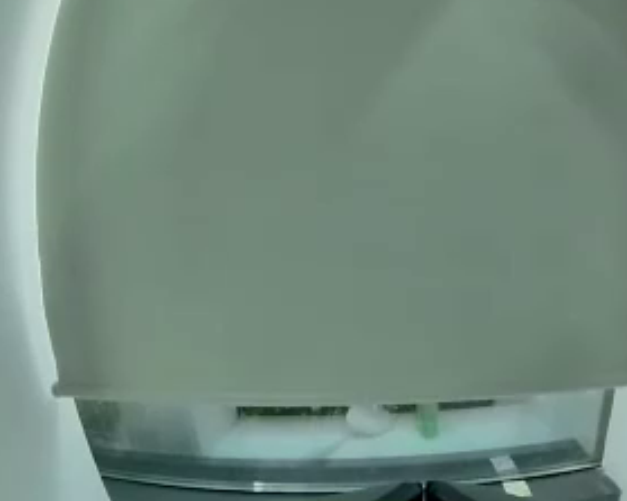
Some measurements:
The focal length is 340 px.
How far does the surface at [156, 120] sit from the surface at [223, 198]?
~0.117 m

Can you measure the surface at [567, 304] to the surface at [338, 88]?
Around 0.301 m.

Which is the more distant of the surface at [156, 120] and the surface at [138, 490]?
The surface at [138, 490] is the farther one.

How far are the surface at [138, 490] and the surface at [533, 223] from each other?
Roughly 0.783 m.

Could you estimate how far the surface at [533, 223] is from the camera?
The depth is 0.272 m.

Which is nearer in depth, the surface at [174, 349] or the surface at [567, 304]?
The surface at [567, 304] is closest.

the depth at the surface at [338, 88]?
I'd say 0.315 m.

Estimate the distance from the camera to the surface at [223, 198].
The surface at [223, 198] sits about 0.339 m away.

